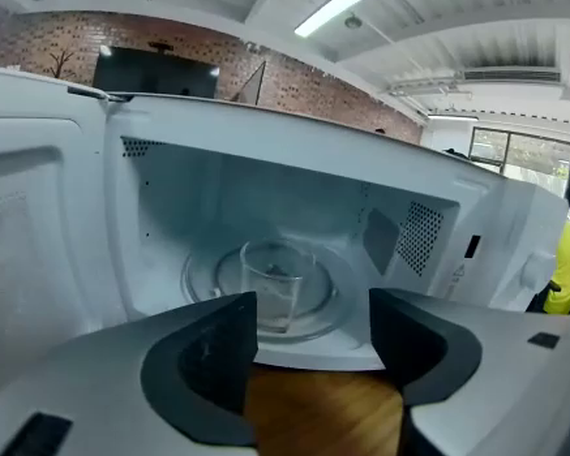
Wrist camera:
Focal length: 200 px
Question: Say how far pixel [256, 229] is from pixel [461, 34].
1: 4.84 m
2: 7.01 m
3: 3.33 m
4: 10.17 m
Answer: 3

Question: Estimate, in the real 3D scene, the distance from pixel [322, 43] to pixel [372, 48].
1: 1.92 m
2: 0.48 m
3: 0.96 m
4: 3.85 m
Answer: 3

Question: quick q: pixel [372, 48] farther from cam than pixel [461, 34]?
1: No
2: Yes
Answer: 2

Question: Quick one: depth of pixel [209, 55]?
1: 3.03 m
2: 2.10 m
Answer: 2

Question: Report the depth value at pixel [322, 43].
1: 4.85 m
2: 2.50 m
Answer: 2

